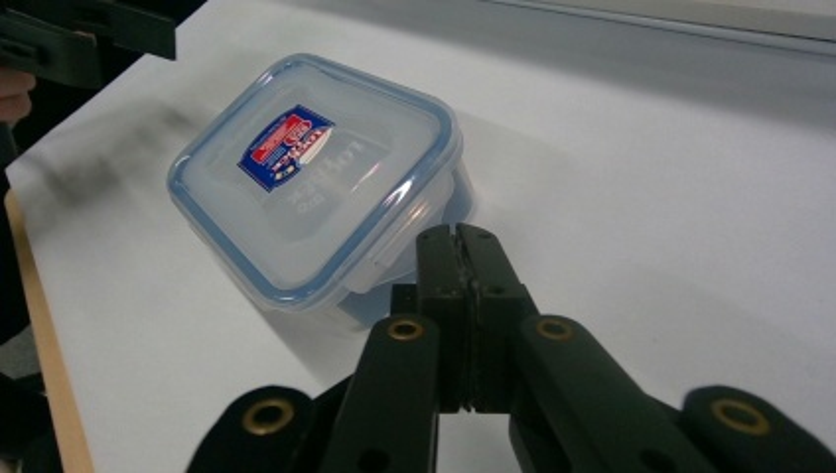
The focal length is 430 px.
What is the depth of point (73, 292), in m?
0.27
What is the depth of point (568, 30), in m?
0.22
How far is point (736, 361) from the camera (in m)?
0.12
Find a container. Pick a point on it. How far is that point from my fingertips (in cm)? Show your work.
Where the fingertips would meet: pixel (451, 261), depth ≈ 11.2 cm
Container: pixel (320, 172), depth ≈ 15.7 cm
Forward = object depth - fingertip depth = 15.7 - 11.2 = 4.5 cm
Right of the fingertips ≈ -4.4 cm
Down from the fingertips ≈ -3.0 cm
Straight-line distance = √(forward² + right² + down²) = √(4.5² + (-4.4)² + (-3.0)²) = 7.0 cm
